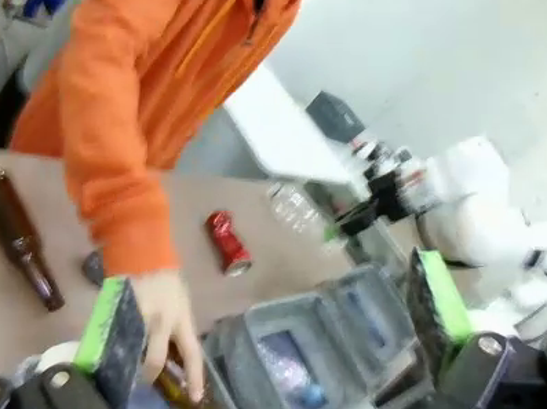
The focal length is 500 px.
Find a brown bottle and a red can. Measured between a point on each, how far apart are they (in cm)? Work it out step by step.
Brown bottle: pixel (14, 229), depth ≈ 56.8 cm
Red can: pixel (234, 254), depth ≈ 90.9 cm
Gap in the image plane ≈ 27.9 cm
Depth gap = 90.9 - 56.8 = 34.1 cm
Total distance = sqrt(gap in the image plane^2 + depth gap^2) = sqrt(27.9^2 + 34.1^2) = 44.1 cm
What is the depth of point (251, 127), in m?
1.53
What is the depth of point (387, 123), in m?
3.66
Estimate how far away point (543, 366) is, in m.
0.08
